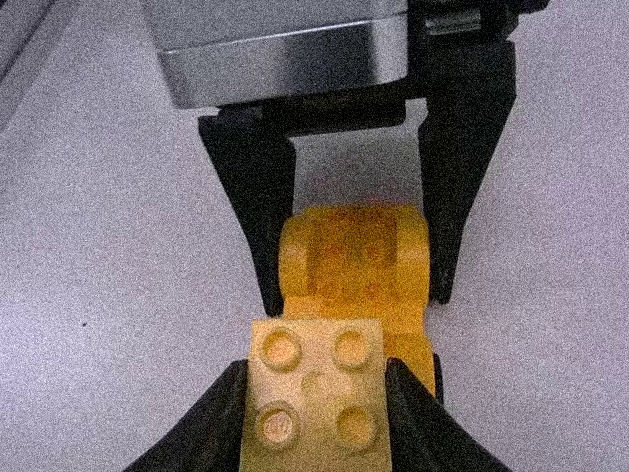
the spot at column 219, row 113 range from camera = 0.120 metres
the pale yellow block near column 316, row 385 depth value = 0.086 metres
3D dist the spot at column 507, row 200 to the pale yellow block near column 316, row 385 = 0.134 metres
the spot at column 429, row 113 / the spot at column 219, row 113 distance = 0.069 metres
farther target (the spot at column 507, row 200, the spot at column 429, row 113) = The spot at column 507, row 200
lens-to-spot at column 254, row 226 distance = 0.137 metres
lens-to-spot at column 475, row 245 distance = 0.166 metres
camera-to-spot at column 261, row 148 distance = 0.123 metres
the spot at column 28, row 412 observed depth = 0.163 metres
